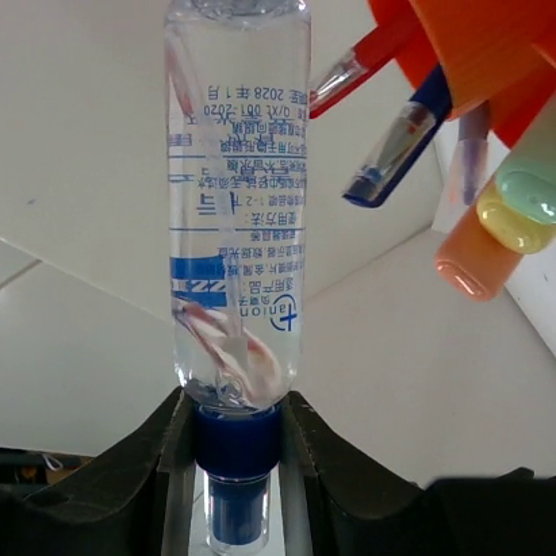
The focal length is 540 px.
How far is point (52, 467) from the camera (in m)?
2.027
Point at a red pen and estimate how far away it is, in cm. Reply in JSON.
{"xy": [357, 68], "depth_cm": 19.7}
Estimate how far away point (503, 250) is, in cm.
16.1
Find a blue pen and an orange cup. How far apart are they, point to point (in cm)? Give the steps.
Blue pen: at (398, 142), depth: about 15.8 cm
Orange cup: at (513, 54), depth: about 14.9 cm
Offset in the image plane: about 3.8 cm
Depth offset = 15.8 - 14.9 = 0.9 cm
Straight-line distance = sqrt(offset in the image plane^2 + depth offset^2) = sqrt(3.8^2 + 0.9^2) = 3.9 cm
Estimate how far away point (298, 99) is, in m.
0.109
